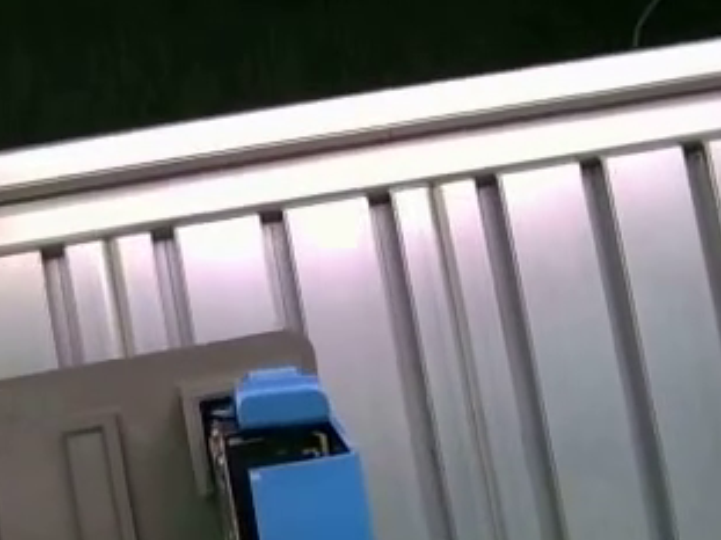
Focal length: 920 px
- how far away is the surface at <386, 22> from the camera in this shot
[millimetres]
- About 1188 millimetres.
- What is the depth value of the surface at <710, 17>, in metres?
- About 1.268 metres.
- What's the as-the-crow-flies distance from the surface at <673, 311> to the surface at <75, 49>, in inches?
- About 37.1 inches.
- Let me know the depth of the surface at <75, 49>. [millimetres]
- About 1117 millimetres.
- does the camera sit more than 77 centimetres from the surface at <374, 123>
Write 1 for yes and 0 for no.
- 0
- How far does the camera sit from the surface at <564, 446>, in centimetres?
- About 33.7 centimetres.
